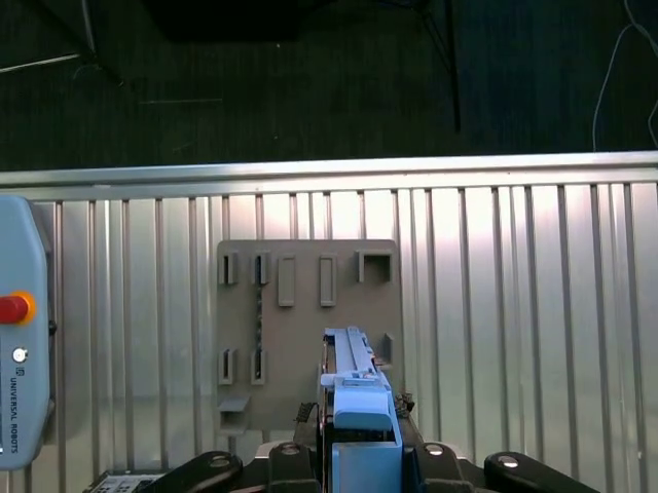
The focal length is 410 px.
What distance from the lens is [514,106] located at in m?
1.308

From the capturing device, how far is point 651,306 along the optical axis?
18.72 inches

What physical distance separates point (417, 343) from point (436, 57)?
1134mm

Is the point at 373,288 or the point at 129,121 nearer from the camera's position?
the point at 373,288

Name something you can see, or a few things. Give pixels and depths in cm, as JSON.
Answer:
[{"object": "light blue pendant", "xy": [22, 340], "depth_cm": 42.8}, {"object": "grey plate", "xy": [307, 309], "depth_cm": 46.3}]

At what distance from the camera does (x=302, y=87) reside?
51.05 inches

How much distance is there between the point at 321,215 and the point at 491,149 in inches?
40.23

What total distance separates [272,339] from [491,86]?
121.1cm

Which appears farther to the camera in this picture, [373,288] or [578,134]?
[578,134]

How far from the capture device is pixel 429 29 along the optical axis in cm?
125.2

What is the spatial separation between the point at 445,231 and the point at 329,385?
35.9cm

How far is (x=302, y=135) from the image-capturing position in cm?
129.2

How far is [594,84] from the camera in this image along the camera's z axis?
1.324m

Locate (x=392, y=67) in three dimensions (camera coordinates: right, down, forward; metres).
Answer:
(0.207, -0.593, 1.299)

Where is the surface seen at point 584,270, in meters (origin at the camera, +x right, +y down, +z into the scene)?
(0.304, 0.022, 0.477)

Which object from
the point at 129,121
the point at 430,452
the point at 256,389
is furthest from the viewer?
the point at 129,121

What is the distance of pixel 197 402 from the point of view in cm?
46.9

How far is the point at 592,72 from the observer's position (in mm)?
1325
